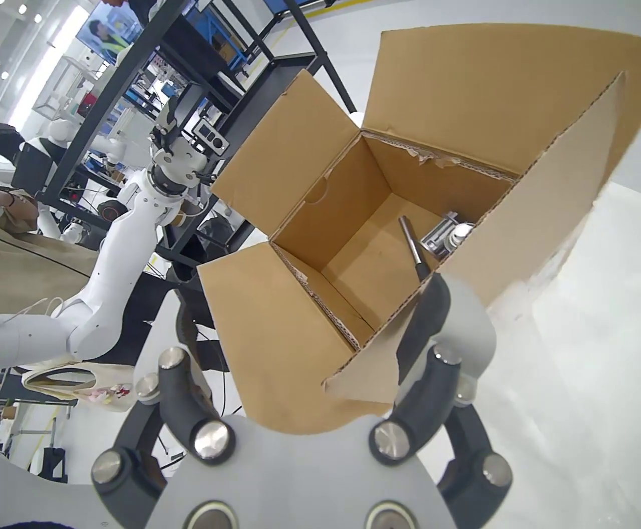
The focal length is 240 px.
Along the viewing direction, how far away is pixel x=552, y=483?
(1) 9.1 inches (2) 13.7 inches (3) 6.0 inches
(1)

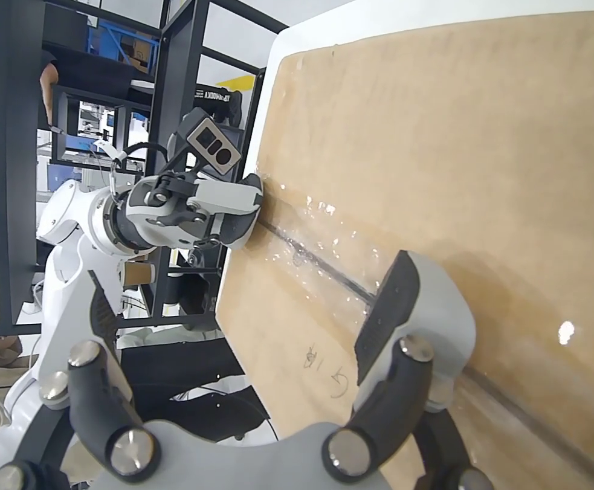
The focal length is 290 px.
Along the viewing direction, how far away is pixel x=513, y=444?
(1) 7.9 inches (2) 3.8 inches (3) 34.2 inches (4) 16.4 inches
(2)

